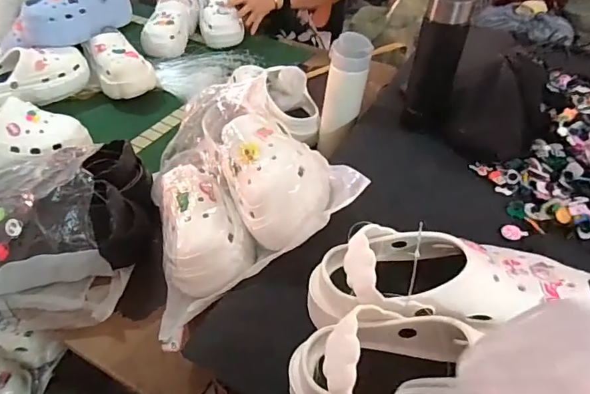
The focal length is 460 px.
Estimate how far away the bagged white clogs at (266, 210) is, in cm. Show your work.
Edges: (162, 349), (366, 176)
Physical span: about 37.2 cm
Span in the image = sqrt((366 - 162)^2 + (349 - 176)^2) = 267 px
Depth = focal length * physical span / span in the image = 460 * 37.2 / 267 = 64.1 cm
